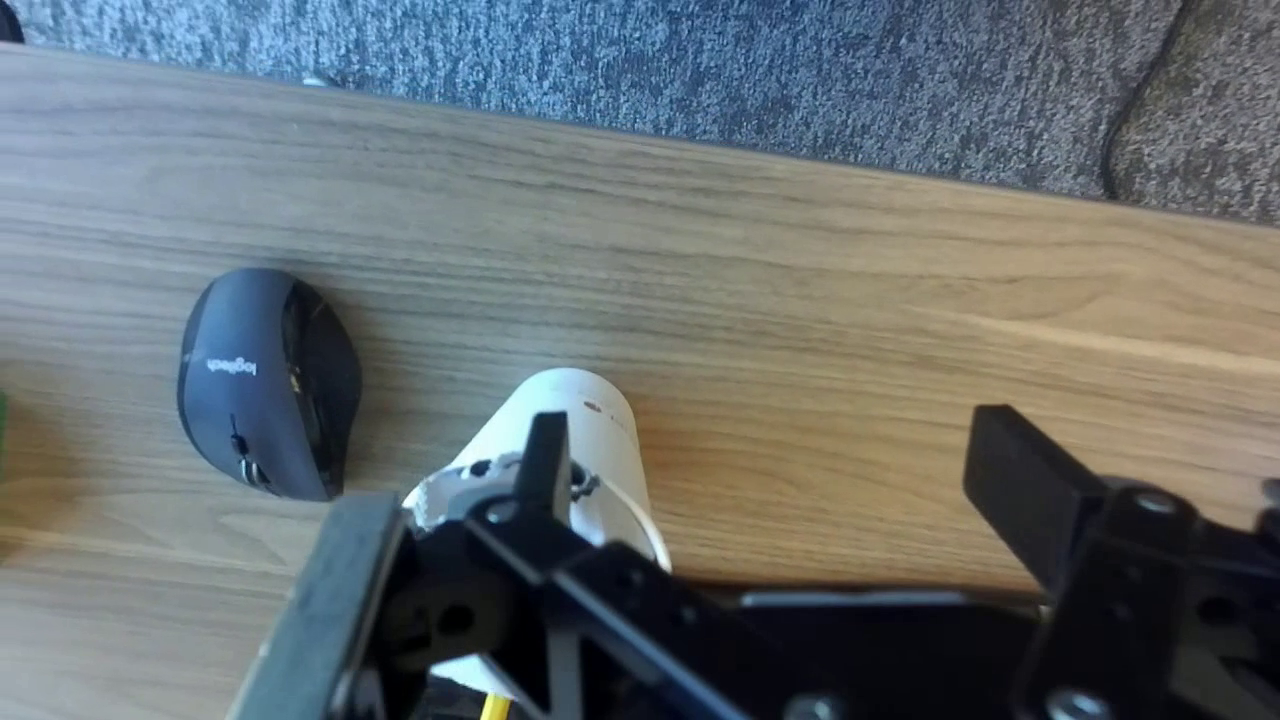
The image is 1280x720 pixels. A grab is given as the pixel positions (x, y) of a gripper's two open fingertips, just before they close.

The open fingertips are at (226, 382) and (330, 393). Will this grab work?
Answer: No

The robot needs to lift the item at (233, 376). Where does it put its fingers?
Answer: [[176, 372], [380, 403]]

